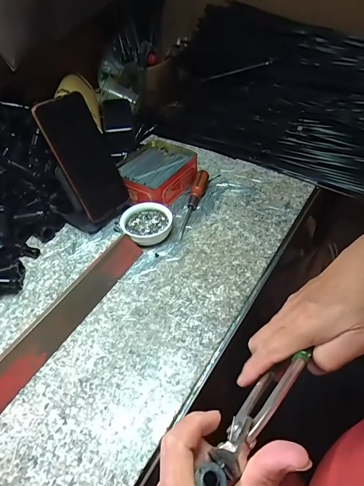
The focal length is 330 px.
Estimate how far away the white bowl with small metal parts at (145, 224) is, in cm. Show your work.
Opposite edges: (119, 224), (172, 224)
Real span parallel to the image plane: about 7.6 cm
Span in the image = 172 - 119 = 53 px
Depth = focal length * real span / span in the image = 330 * 7.6 / 53 = 47.3 cm
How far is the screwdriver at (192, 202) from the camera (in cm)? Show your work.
Opposite edges: (205, 170), (178, 241)
Real span parallel to the image plane: about 11.7 cm
Span in the image = sqrt((205 - 178)^2 + (241 - 170)^2) = 76 px
Depth = focal length * real span / span in the image = 330 * 11.7 / 76 = 50.8 cm
